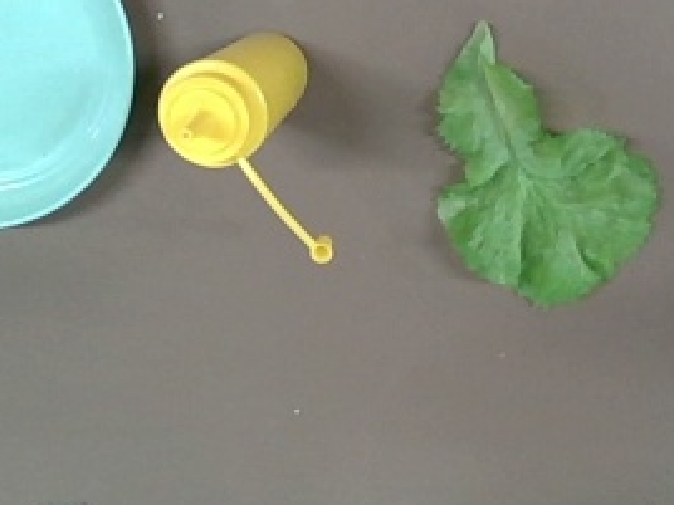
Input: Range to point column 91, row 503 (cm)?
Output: 66.8 cm
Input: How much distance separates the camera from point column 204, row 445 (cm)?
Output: 64.5 cm
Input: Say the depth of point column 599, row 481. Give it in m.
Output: 0.623 m
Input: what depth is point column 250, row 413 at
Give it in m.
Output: 0.634 m
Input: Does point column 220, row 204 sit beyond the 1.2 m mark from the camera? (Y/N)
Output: N
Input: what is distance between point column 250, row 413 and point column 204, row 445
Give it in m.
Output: 0.038 m
